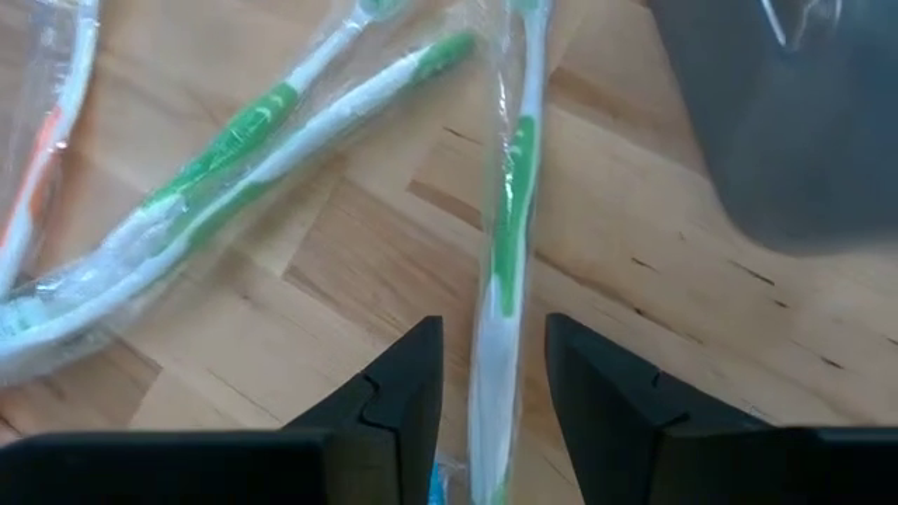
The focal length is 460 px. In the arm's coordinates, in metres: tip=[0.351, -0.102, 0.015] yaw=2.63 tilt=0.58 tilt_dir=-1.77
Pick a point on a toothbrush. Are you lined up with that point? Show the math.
Toothbrush: at (491, 408)
Spot straight below the gripper: (508, 329)
Error right in the picture: about -0.005 m
Error up in the picture: about -0.022 m
Picture right, in the arm's axes = (cos(yaw), sin(yaw)) = (cos(2.63), sin(2.63)) = (-0.872, 0.490)
Picture up, in the arm's axes = (-sin(yaw), cos(yaw)) = (-0.490, -0.872)
Move = error right * picture right + error up * picture up = -0.005 * (-0.872, 0.490) + (-0.022) * (-0.490, -0.872) = (0.015, 0.017) m
Goal = tip + move = (0.351, -0.102) + (0.015, 0.017) = (0.366, -0.085) m
Length of the move = sqrt(0.015^2 + 0.017^2) = 0.023 m
Lined up (within 0.02 m)? 0.023 >= 0.02, so no
